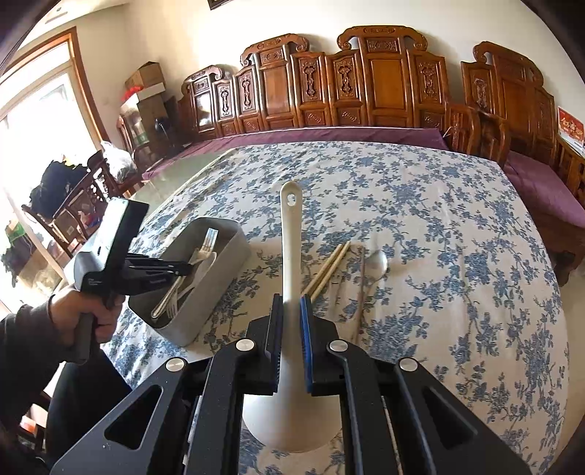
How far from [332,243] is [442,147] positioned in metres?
0.857

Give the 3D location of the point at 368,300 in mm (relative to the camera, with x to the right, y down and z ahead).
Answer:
(97, 67, 266)

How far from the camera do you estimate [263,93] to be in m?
1.276

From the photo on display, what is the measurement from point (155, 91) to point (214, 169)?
1.661m

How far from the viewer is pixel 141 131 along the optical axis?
1.499 m

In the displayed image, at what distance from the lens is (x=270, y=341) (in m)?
0.083

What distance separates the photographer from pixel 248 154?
0.757 m

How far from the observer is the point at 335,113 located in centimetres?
115.9

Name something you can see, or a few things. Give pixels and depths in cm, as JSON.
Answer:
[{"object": "tray", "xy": [219, 281], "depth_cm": 30.8}, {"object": "desk", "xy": [457, 263], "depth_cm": 26.3}]

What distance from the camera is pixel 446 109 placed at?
0.802 meters

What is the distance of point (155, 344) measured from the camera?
0.271m

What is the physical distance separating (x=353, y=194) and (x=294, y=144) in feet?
1.298

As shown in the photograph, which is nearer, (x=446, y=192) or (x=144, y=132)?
(x=446, y=192)

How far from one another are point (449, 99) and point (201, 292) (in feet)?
4.535

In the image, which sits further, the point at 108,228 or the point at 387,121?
the point at 387,121

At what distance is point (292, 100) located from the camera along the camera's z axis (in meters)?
1.223

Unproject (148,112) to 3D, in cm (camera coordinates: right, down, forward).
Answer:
(-128.6, -120.4, 145.1)

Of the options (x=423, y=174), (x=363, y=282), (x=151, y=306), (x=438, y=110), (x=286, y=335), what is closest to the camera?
(x=286, y=335)
